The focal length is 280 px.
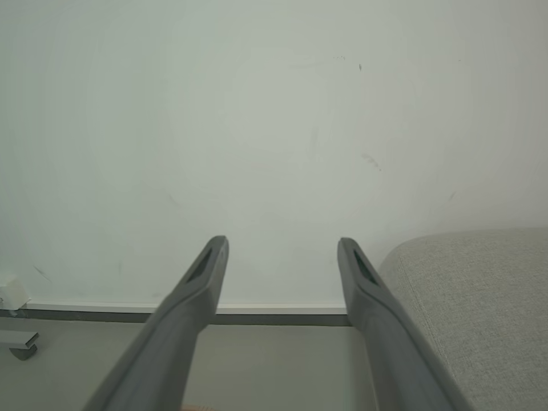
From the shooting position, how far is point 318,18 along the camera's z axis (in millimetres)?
465

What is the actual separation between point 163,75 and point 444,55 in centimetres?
49.5

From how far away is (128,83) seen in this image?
555 millimetres

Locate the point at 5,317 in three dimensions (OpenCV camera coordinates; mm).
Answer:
(-878, 362, 869)

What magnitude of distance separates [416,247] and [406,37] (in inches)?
13.38

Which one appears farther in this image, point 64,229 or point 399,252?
point 64,229

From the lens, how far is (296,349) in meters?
0.659

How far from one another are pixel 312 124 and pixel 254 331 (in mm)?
551

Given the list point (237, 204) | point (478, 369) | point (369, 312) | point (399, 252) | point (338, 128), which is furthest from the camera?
point (237, 204)

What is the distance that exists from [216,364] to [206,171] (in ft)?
1.519

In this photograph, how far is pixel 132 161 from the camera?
61.8 cm

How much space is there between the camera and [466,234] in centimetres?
40.8

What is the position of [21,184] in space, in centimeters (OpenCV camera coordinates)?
(-61.9, -5.1, 68.7)

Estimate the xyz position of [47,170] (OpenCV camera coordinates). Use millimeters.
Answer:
(-531, -82, 660)

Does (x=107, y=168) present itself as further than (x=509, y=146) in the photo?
Yes

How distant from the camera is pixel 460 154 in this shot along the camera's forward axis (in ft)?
1.653

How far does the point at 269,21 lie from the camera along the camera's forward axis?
1.572ft

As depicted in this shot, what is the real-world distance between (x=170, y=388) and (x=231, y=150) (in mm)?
538

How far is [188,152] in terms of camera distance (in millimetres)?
589

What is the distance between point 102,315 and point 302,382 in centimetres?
63.2

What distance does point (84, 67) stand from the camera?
55.6 centimetres

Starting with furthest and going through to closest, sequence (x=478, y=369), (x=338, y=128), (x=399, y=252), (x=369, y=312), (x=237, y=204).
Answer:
1. (x=237, y=204)
2. (x=338, y=128)
3. (x=399, y=252)
4. (x=478, y=369)
5. (x=369, y=312)

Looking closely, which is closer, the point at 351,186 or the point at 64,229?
the point at 351,186
